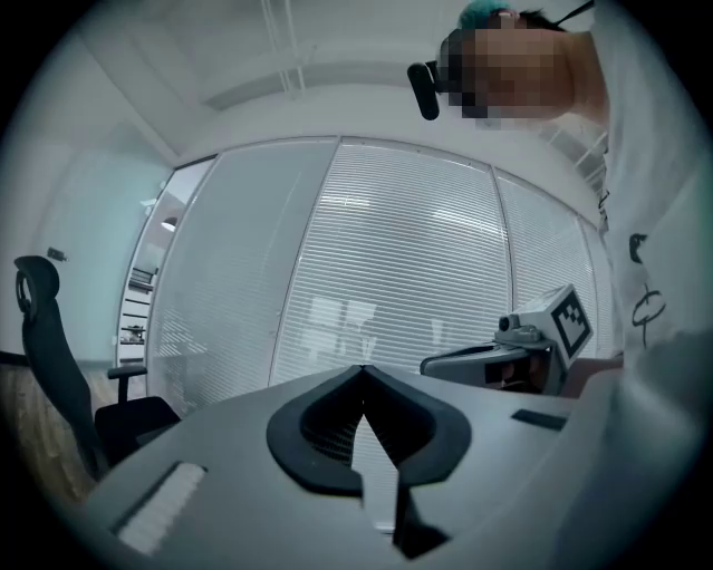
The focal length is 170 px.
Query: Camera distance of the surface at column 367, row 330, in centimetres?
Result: It's roughly 69.6 cm from the lens.
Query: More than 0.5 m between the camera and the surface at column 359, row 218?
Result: yes
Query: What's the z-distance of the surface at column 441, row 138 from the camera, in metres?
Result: Roughly 0.868 m.
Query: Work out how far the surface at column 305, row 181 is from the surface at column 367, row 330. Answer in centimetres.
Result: My estimate is 92.7 cm.
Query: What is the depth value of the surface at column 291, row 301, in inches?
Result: I'd estimate 29.2 in.
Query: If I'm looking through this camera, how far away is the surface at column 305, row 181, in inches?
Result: It's 35.7 in away.
